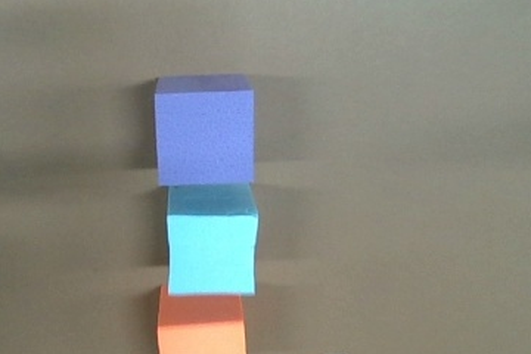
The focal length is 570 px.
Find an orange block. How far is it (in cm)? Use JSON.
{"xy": [202, 329], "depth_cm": 40.0}
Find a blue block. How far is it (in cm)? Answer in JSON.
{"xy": [211, 219], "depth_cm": 37.1}
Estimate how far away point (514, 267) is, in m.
0.45
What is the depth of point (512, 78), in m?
0.40
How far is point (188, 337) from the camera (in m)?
0.40
